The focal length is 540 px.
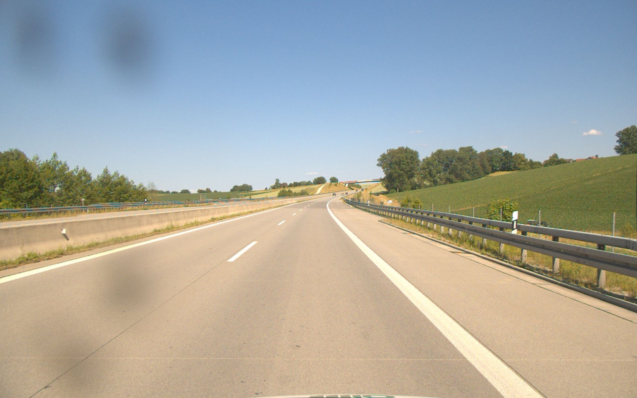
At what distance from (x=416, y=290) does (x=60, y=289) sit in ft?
19.4

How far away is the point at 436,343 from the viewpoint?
5.75 meters

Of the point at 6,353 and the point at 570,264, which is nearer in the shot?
the point at 6,353

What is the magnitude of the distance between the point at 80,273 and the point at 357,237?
40.5 ft

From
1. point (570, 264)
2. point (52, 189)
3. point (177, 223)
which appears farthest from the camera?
point (52, 189)

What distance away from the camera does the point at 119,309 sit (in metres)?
7.23

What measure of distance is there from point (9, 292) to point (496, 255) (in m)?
11.5

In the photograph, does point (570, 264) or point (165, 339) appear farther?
point (570, 264)

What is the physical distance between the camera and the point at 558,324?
668 centimetres

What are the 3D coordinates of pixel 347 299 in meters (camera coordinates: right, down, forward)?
(0.37, 1.53, 8.23)

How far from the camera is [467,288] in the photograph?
9.27 metres

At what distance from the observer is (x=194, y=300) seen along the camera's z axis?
7.94m

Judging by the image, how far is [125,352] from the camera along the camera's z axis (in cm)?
527

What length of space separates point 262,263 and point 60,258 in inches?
199

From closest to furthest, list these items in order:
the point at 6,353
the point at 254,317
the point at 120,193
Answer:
the point at 6,353 < the point at 254,317 < the point at 120,193

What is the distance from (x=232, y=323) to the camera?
259 inches

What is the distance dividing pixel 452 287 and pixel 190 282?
4666 mm

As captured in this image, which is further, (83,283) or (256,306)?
(83,283)

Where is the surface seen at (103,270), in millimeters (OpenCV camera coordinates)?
(-4578, 1476, 11110)

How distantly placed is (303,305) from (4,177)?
152 ft

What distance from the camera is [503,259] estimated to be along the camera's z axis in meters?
13.8

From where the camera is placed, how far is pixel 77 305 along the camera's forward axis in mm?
7607

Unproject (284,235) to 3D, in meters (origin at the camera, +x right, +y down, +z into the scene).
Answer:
(-1.59, 1.57, 21.83)
